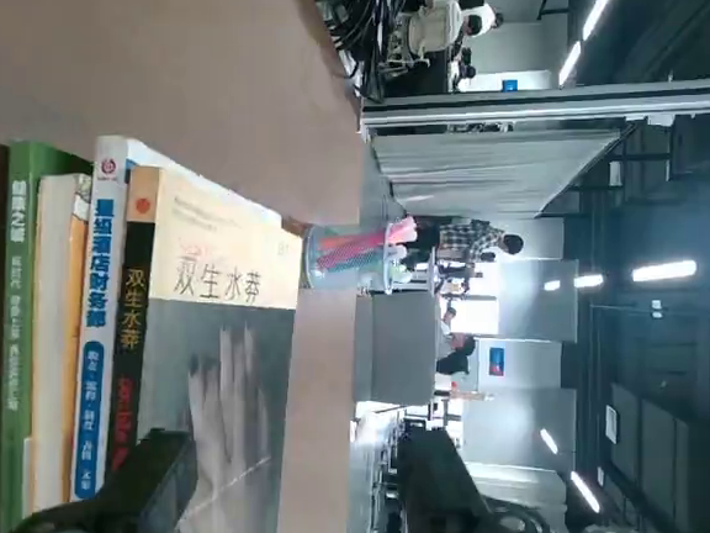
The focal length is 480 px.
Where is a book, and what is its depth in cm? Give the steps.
Location: (63, 196)
Opposite edges: (33, 341), (76, 344)
Size in the image = sqrt((76 - 33)^2 + (344 - 341)^2) = 43 px
Actual size ≈ 1.6 cm
Depth = focal length * actual size / size in the image = 480 * 1.6 / 43 = 17.9 cm
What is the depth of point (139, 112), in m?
0.262
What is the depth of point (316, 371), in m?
0.630
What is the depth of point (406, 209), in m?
6.619
